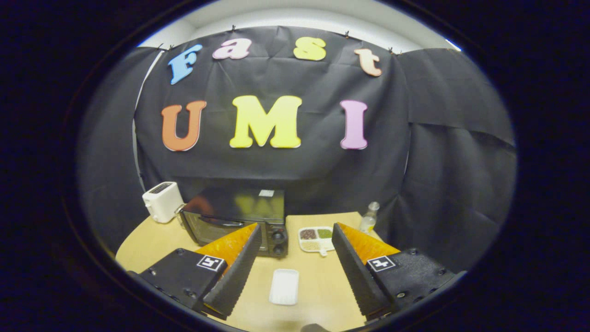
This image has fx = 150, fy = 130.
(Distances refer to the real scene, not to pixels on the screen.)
Input: Based on this photo, what's the distance between point (198, 81) and point (306, 194)?
Output: 1.007 m
Input: Can you see a white divided dish? Answer yes or no.
Output: yes
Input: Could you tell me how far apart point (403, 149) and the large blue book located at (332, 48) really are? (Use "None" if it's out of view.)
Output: None
Input: Does this frame include the black toaster oven? Answer yes or no.
Output: yes
